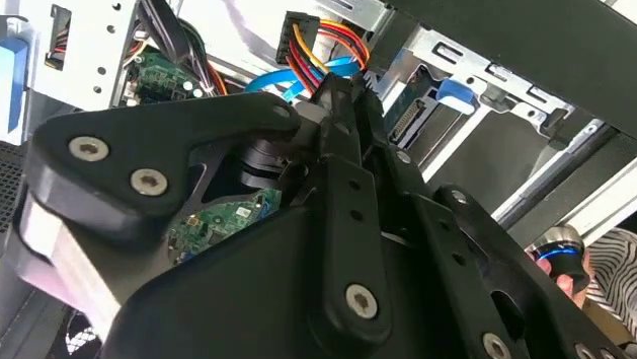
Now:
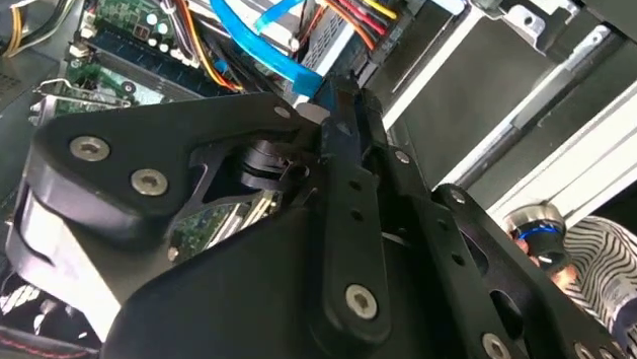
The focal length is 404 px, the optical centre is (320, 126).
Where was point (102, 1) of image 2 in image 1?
[143, 72]
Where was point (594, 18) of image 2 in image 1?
[589, 115]
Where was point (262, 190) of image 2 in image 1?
on the gripper
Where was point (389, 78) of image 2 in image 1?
hidden
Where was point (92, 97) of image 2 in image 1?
hidden
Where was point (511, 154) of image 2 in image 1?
[522, 222]
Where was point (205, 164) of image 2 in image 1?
on the gripper
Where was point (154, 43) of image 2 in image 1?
hidden
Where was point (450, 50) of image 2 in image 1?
[463, 136]
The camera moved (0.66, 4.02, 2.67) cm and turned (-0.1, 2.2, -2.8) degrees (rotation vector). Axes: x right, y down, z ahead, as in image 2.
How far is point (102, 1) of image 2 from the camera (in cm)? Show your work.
In image 1: (143, 72)
Lens distortion: small
Corrected for the turn = (143, 72) rotated by (0.1, -2.2, 2.8) degrees = (127, 61)
Shift in y = 61 - 1 = 60 px
Pixels from centre = 61 - 126 = -65 px
Depth = (focal length * move down - pixels from centre * move ahead) / shift = (404 * 4.02 - (-65) * 2.67) / 60 = (1624.08 - (-173.55)) / 60 = 1797.63 / 60 = 30.0 cm
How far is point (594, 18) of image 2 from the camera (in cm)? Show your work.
In image 1: (589, 115)
Lens distortion: small
Corrected for the turn = (589, 115) rotated by (0.1, -2.2, 2.8) degrees = (567, 127)
Shift in y = 127 - 18 = 109 px
Pixels from centre = 127 - 126 = 1 px
Depth = (focal length * move down - pixels from centre * move ahead) / shift = (404 * 4.02 - 1 * 2.67) / 109 = (1624.08 - 2.67) / 109 = 1621.41 / 109 = 14.9 cm
